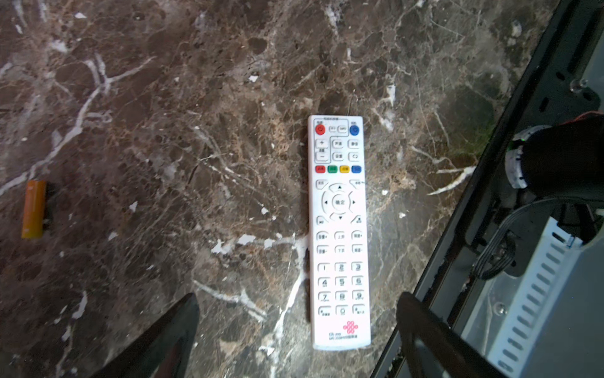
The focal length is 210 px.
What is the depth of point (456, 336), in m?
0.068
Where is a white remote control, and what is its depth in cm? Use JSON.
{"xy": [336, 154], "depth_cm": 18.4}
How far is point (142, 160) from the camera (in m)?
0.186
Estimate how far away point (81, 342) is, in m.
0.174
